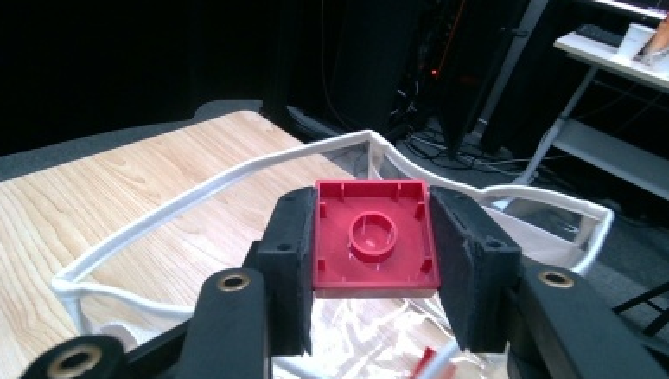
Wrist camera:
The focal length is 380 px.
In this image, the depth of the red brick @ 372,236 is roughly 9.1 cm.
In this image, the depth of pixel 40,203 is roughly 43.3 cm.
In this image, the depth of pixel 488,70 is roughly 152.1 cm.
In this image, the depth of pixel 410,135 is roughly 204.0 cm.
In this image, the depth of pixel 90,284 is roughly 18.9 cm.
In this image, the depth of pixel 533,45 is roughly 170.8 cm.
